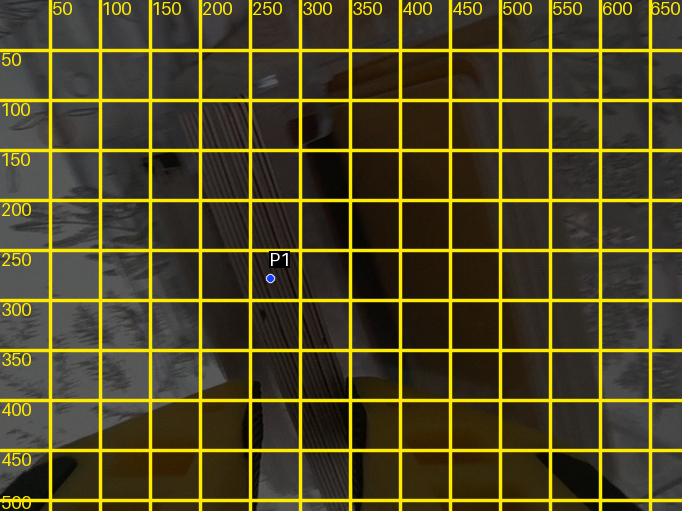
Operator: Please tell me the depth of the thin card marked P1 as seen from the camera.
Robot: Around 8.9 cm.
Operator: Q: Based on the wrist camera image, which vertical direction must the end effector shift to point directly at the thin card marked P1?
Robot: Up.
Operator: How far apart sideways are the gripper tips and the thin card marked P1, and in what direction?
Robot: Left: 0.6 cm.
